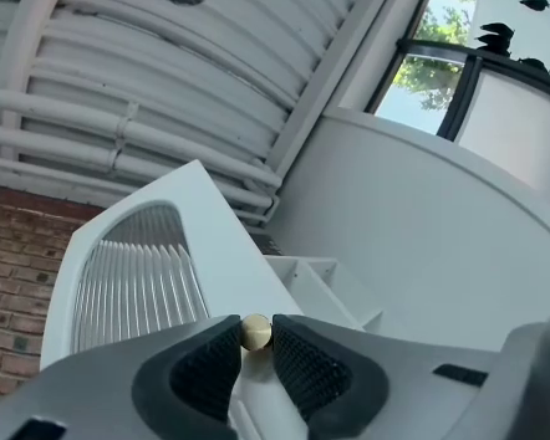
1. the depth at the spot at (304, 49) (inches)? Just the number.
46.2
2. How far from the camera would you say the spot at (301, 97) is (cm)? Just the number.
137.4
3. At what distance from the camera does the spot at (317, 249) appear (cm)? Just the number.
119.3
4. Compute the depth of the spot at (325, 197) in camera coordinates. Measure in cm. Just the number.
123.0
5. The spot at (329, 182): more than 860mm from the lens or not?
Yep
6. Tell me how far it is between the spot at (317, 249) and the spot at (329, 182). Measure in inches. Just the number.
17.6
